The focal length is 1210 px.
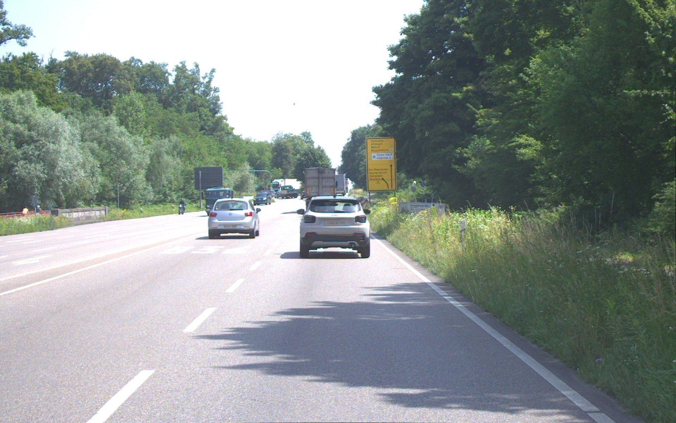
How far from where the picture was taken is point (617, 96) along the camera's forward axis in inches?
1817

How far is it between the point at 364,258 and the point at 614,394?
21.5 m

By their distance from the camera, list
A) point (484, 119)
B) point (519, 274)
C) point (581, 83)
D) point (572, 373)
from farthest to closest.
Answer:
point (484, 119) → point (581, 83) → point (519, 274) → point (572, 373)

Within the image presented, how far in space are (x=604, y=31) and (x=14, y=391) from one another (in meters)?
33.1

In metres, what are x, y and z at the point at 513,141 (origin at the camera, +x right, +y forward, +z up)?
(9.28, 63.13, 3.42)

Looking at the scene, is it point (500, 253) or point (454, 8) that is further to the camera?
point (454, 8)

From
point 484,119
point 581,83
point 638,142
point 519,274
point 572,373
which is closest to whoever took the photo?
point 572,373

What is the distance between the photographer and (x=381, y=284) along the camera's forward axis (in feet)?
71.6

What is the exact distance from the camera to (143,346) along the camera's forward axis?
12.6 meters

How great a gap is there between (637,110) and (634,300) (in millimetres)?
29077

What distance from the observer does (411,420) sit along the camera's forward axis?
8.39 metres

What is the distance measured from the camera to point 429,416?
8.58 metres

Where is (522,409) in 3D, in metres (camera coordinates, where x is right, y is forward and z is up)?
(1.38, 8.89, -1.48)

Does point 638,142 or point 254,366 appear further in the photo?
point 638,142

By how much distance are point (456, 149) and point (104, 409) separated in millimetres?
68865

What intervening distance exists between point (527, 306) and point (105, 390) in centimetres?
578

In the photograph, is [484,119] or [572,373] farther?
[484,119]

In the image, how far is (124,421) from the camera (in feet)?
27.4

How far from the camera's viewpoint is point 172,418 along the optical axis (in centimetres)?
855

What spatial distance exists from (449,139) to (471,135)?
5.47 feet

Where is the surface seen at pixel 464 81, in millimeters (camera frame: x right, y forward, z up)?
(8367, 78445, 8091)

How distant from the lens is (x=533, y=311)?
13892mm

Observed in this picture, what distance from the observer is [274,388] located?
976 centimetres
